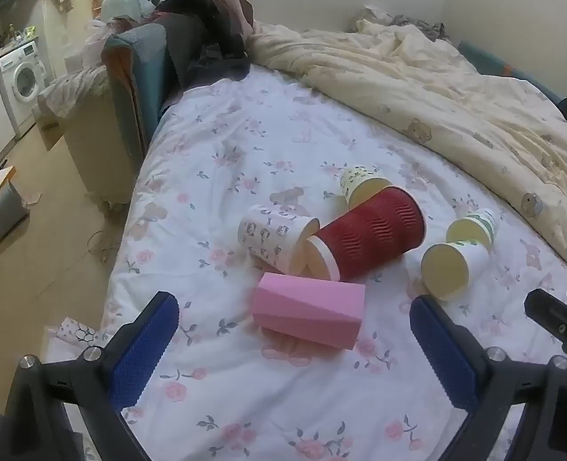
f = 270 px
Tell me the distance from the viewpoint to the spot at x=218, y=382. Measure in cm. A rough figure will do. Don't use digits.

Twenty-two centimetres.

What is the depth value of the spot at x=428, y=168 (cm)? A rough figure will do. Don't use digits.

Forty-six centimetres.

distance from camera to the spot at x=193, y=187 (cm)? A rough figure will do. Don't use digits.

Thirty-seven centimetres.

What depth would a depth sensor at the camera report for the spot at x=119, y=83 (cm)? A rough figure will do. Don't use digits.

Thirty-eight centimetres.

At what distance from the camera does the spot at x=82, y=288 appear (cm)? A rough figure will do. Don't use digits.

Seventy-four centimetres.

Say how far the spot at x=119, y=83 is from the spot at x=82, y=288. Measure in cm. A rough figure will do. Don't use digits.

Seventy-one centimetres.

